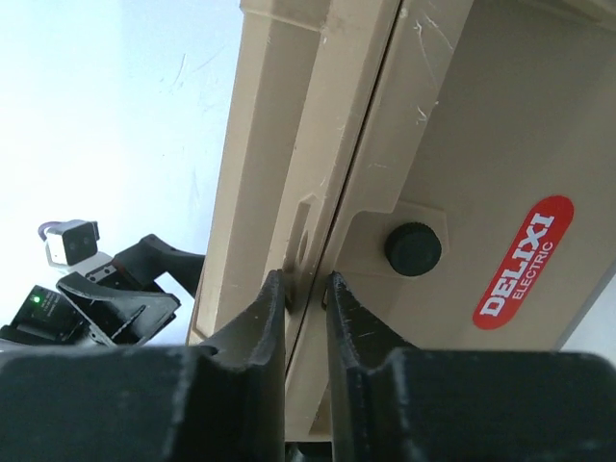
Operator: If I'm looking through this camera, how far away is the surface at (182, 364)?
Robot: Roughly 1.3 inches from the viewpoint.
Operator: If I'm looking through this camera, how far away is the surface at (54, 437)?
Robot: Roughly 1.2 inches from the viewpoint.
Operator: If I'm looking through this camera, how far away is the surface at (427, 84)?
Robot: Roughly 4.4 inches from the viewpoint.
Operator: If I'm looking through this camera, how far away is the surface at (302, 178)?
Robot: Roughly 5.7 inches from the viewpoint.
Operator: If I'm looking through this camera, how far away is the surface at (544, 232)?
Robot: Roughly 7.5 inches from the viewpoint.
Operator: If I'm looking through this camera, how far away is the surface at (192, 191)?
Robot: Roughly 30.4 inches from the viewpoint.
